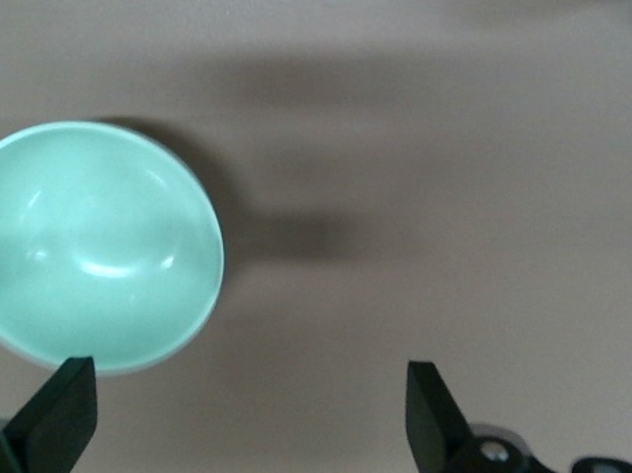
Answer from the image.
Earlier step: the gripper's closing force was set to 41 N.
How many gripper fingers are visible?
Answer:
Two fingers
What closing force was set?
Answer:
The closing force was set to 41 N.
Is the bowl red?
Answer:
Green
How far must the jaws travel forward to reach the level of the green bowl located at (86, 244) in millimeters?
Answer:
149mm in the pointing direction.
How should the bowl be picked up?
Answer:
Grip it gently by the rim and keep it level.
